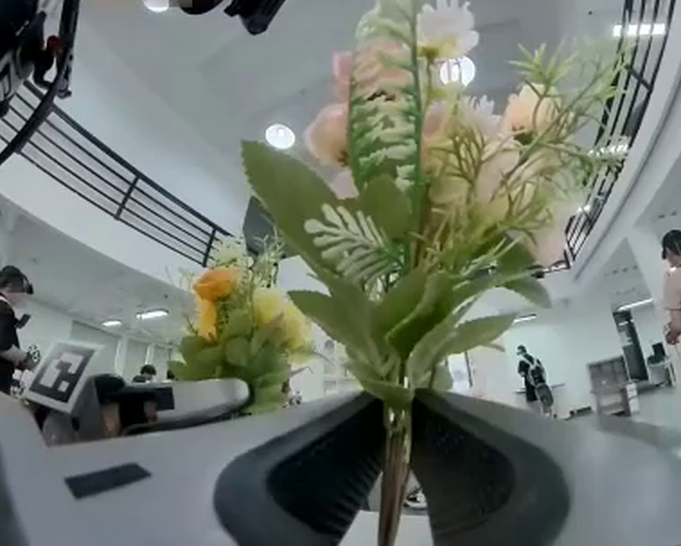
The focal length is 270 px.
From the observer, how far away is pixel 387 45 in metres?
0.087

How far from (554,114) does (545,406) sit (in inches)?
193.01

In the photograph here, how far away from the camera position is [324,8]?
9.105 feet

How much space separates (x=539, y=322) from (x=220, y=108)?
6.499 meters

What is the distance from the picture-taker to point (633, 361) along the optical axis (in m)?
2.869

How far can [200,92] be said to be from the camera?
379.6cm

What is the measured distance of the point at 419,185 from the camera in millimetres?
92

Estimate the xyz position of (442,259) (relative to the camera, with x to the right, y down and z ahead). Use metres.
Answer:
(0.037, -0.005, 0.094)

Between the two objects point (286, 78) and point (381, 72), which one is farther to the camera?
point (286, 78)

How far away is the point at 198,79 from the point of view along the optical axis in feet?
11.893

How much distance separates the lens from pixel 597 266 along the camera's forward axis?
271.0 cm

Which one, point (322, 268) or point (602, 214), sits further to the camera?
point (602, 214)

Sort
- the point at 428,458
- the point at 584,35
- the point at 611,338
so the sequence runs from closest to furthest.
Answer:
the point at 428,458 → the point at 584,35 → the point at 611,338

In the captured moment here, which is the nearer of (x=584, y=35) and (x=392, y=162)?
(x=392, y=162)

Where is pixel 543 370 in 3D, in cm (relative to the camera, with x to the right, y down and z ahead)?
(315.0, 166.4, 347.8)

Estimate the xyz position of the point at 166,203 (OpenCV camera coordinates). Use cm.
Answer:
(-244.5, -90.0, 354.6)

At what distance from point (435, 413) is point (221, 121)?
5.324 metres

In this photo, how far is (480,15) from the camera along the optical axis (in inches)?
93.92

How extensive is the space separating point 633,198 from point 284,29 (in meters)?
4.846

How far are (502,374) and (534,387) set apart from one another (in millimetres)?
1418

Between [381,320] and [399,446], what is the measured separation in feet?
0.181

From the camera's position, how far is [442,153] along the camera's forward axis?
89mm

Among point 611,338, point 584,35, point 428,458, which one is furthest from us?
point 611,338
